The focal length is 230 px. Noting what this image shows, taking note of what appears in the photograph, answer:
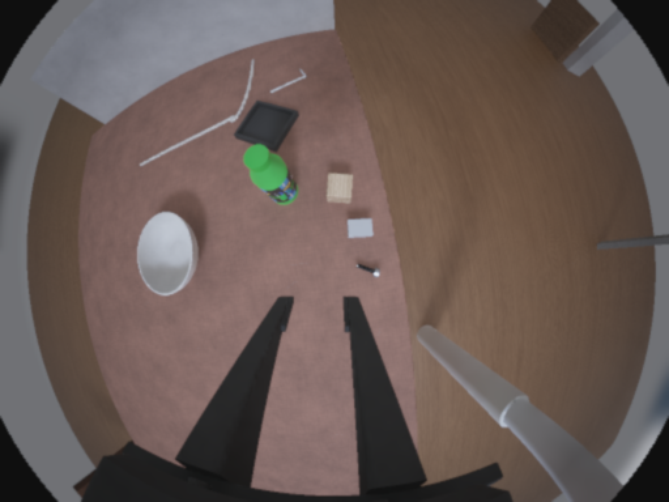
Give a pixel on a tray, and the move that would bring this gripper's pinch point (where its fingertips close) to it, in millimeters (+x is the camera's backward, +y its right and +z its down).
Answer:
(267, 124), offset (-239, -115, -261)

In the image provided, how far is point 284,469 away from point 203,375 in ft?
0.931

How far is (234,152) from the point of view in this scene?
1.231ft

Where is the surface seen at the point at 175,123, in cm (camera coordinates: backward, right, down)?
(-38.5, -36.2, -29.0)

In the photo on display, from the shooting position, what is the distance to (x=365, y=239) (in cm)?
36.1

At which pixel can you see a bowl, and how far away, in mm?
[167,254], 367 mm

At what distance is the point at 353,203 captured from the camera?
0.364 m

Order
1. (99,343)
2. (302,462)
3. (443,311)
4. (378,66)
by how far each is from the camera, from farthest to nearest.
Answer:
(378,66) > (443,311) > (99,343) > (302,462)

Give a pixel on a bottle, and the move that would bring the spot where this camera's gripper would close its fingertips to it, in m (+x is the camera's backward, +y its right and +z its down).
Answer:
[271,174], offset (-0.123, -0.065, -0.118)

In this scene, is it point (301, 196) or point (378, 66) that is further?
point (378, 66)

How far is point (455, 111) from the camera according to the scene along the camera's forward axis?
1.016m

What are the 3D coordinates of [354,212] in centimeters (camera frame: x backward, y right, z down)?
(-36.3, 3.2, -6.1)

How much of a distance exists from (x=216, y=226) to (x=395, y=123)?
1.024 metres

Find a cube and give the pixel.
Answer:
(339, 187)

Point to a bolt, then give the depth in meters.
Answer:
(370,269), 0.349 meters

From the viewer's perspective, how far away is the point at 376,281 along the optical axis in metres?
0.358

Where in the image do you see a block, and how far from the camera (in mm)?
[359, 228], 340 mm

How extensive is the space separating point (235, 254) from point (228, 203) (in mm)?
91

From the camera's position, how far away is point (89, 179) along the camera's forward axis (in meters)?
0.394

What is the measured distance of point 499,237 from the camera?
38.60 inches

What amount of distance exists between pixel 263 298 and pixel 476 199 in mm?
1093

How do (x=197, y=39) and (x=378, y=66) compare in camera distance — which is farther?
(x=378, y=66)

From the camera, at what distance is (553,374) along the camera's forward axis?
921 millimetres
